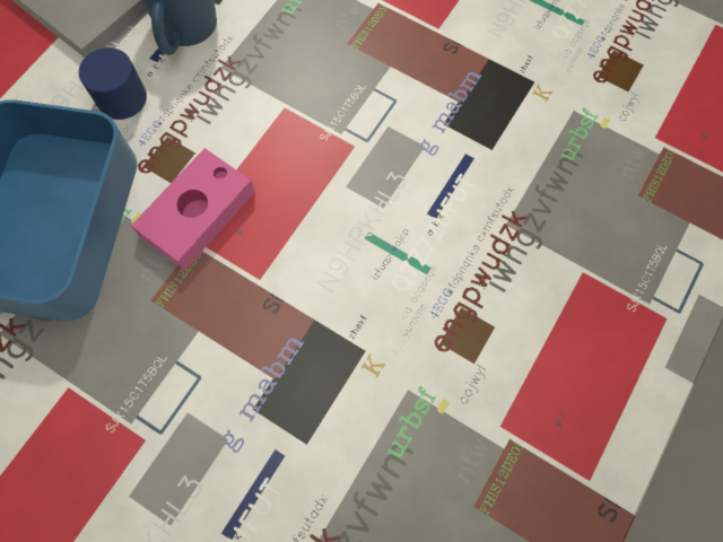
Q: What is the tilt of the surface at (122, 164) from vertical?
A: 0 degrees
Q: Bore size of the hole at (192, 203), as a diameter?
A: 0.027 metres
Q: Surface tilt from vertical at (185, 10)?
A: 4 degrees
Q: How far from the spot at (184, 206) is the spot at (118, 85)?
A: 0.121 metres
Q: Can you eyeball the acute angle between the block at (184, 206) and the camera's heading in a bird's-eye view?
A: 35 degrees
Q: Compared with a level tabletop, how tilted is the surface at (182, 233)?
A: 0 degrees
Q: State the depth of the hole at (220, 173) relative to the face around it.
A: 0.008 metres
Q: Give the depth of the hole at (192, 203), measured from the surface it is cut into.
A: 0.022 metres
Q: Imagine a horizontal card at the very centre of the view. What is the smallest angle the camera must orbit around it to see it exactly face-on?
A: 19 degrees
